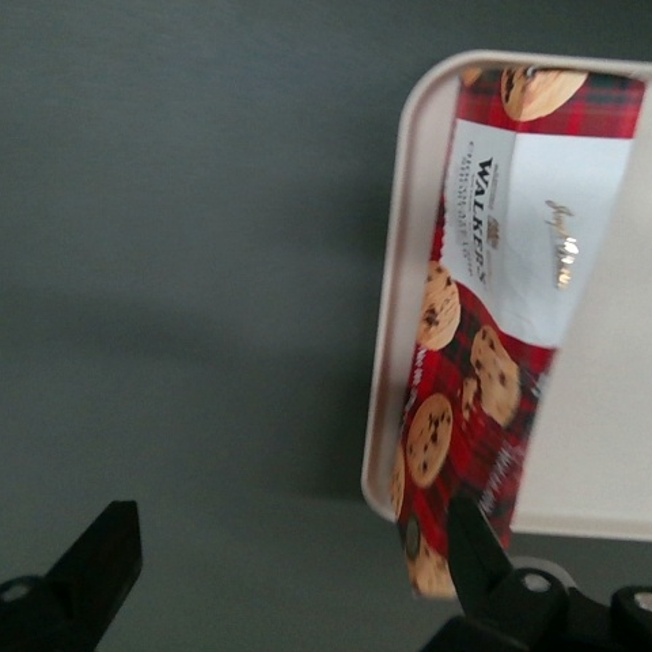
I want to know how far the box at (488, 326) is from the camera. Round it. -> 22 cm
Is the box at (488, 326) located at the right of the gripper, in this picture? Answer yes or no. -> Yes
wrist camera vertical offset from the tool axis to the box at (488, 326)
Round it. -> 5 cm up
